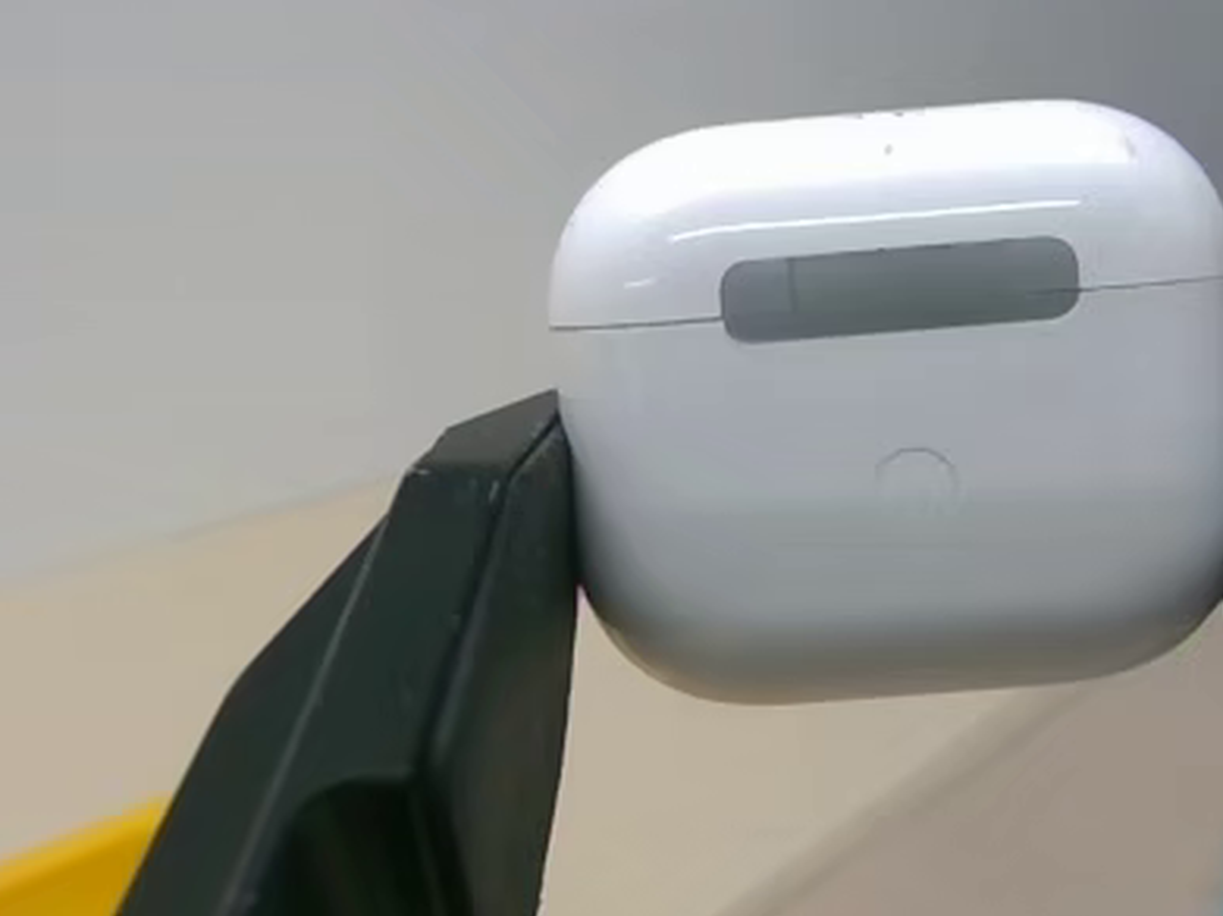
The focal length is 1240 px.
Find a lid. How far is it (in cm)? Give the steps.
Position in the image: (700, 205)
Edges: (566, 234), (1210, 183)
Size in the image = √((1210 − 566)² + (234 − 183)²) = 646 px
Actual size ≈ 4.5 cm
Depth = focal length × actual size / size in the image = 1240 × 4.5 / 646 = 8.6 cm
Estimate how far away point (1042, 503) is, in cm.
8.6
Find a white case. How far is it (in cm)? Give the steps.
Position in the image: (904, 365)
Edges: (879, 113), (923, 689)
Size in the image = √((923 − 879)² + (689 − 113)²) = 578 px
Actual size ≈ 4.2 cm
Depth = focal length × actual size / size in the image = 1240 × 4.2 / 578 = 9.0 cm
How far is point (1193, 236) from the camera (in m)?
0.085
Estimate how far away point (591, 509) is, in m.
0.089
